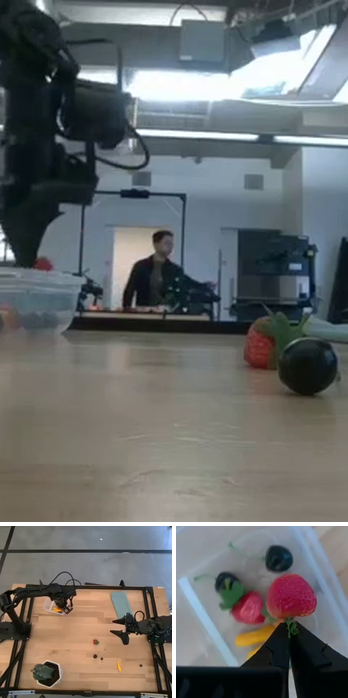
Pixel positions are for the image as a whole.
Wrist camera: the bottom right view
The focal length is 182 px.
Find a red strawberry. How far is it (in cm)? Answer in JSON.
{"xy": [249, 607], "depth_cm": 15.7}
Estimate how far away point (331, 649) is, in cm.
6.9
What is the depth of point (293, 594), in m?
0.11
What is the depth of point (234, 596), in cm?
15.8
